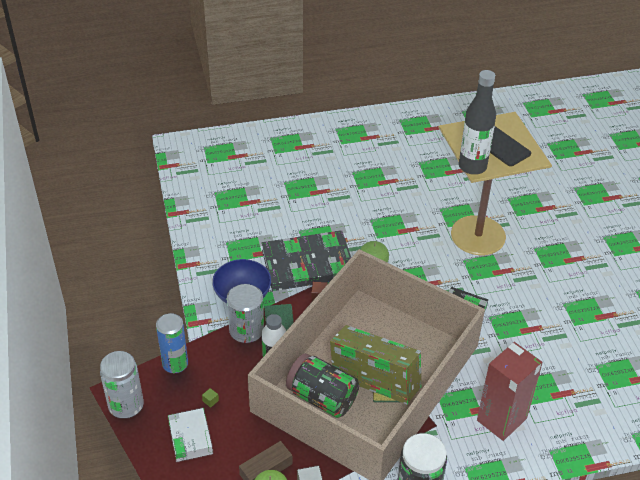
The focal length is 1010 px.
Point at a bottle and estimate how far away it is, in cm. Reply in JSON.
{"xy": [478, 127], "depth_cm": 200.0}
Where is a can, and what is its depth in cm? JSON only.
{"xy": [245, 313], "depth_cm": 205.2}
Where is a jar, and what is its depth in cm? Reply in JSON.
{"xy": [422, 458], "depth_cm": 179.1}
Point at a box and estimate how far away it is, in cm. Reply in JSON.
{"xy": [508, 390], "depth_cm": 186.2}
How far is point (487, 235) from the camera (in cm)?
234.6
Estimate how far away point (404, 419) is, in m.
1.852
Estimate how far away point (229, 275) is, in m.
2.237
